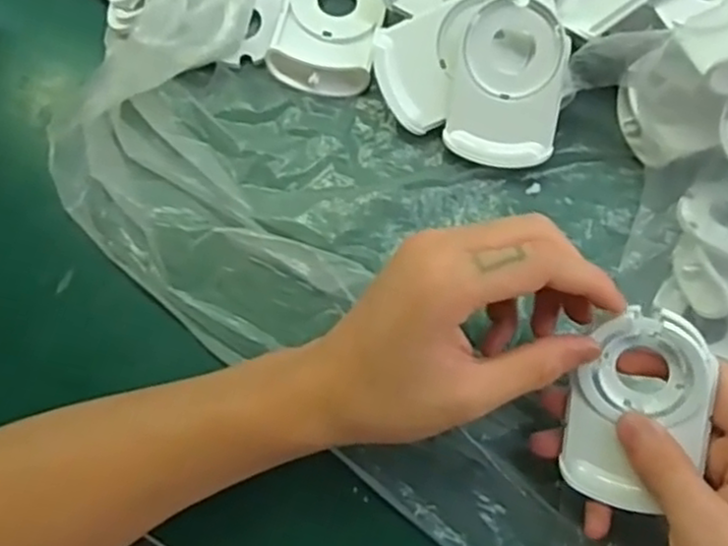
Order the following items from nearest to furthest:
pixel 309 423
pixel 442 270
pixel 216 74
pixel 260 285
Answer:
pixel 442 270
pixel 309 423
pixel 260 285
pixel 216 74

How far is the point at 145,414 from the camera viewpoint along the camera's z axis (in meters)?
0.31

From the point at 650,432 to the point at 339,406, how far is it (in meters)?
0.13

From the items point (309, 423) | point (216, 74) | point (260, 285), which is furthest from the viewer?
point (216, 74)

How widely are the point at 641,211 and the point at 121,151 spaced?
28.3 centimetres

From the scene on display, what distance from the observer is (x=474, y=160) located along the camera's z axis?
39.2cm

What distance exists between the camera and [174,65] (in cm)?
42.1

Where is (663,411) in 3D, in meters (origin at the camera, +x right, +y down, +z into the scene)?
(0.122, 0.057, 0.286)

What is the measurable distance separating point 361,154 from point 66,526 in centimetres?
23.2

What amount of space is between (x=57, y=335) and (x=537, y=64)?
0.29m

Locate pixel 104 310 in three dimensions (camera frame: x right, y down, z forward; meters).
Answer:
(-0.134, 0.020, 0.385)

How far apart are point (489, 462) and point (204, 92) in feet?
0.85

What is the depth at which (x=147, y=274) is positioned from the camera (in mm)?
384

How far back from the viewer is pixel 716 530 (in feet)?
0.84

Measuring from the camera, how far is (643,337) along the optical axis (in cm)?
28.5

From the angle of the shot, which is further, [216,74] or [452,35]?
[216,74]

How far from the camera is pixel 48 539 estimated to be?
1.003ft

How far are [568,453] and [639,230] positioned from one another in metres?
0.13

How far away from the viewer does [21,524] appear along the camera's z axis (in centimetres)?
30.2

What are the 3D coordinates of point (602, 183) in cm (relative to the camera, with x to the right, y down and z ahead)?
(13.1, -4.9, 39.1)

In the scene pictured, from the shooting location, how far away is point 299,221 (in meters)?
0.39

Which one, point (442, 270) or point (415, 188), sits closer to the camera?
point (442, 270)
